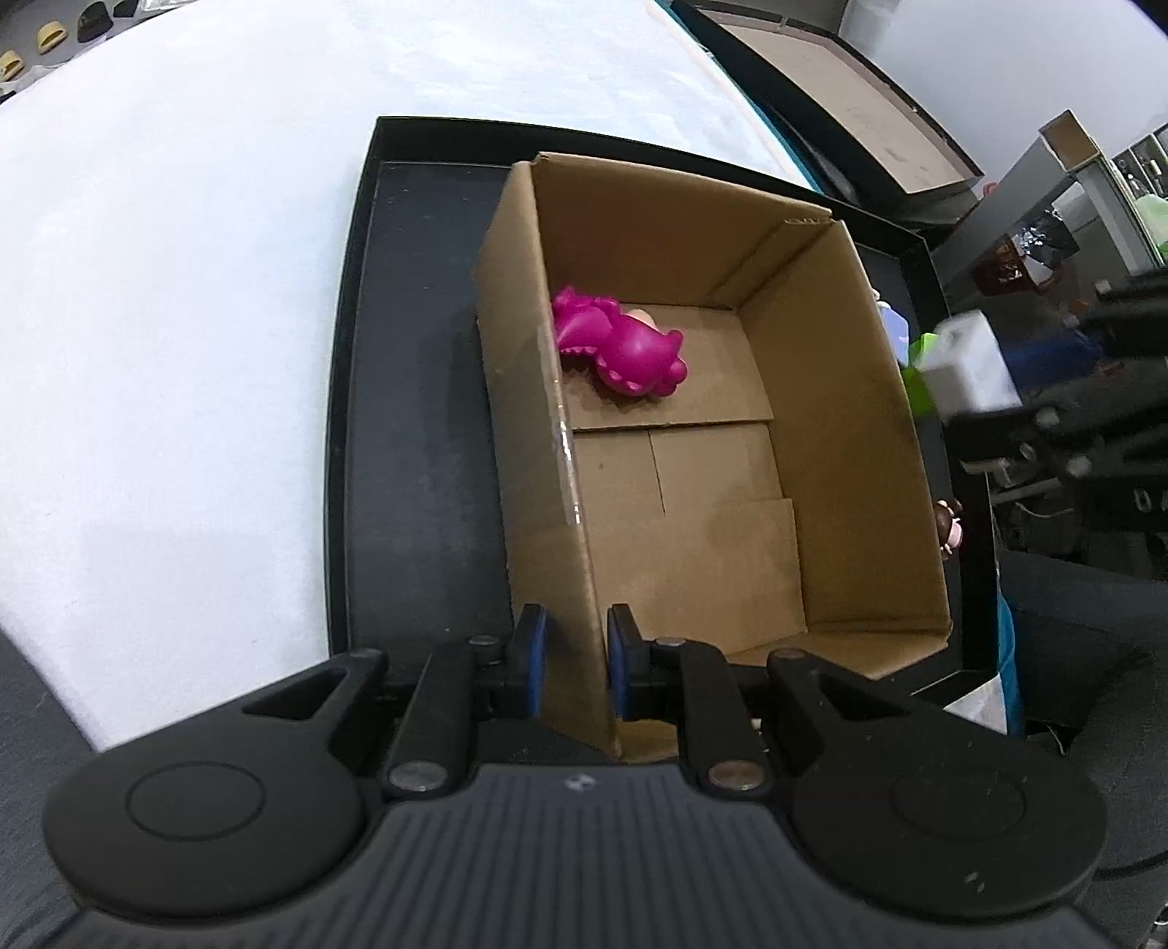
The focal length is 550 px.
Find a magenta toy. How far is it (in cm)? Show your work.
Position in the image: (634, 357)
Edge pixels: (600, 377), (630, 315)
Size in the image = √((630 - 600)² + (377 - 315)²) = 69 px
Real size ≈ 3.0 cm
Distance from the camera = focal length · real size / size in the image = 550 · 3.0 / 69 = 23.9 cm
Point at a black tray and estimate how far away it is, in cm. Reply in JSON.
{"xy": [415, 555], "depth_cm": 22.8}
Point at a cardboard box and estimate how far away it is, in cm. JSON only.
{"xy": [756, 509], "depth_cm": 26.0}
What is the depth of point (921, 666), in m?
0.314
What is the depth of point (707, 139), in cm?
36.6
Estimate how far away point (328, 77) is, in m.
0.280
